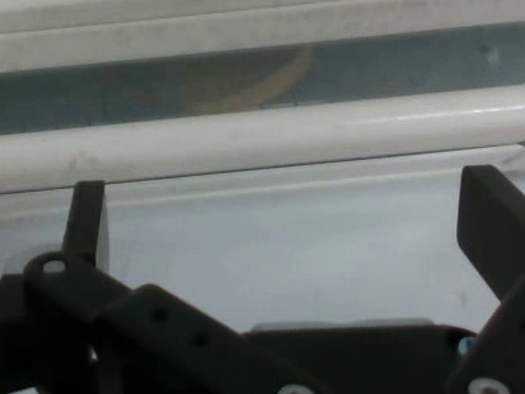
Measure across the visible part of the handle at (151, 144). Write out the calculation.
True size ≈ 2.1 cm
Opposite edges: (149, 122), (154, 177)
Size in pixels = √((154 - 149)² + (177 - 122)²) = 55 px
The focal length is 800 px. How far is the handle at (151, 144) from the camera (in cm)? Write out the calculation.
Depth = focal length · true size / size in pixels = 800 · 2.1 / 55 = 30.5 cm
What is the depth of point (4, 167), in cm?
29.4
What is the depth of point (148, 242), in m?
0.583
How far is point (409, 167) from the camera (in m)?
0.574
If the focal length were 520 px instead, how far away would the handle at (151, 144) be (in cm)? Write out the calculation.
Depth = focal length · true size / size in pixels = 520 · 2.1 / 55 = 19.9 cm
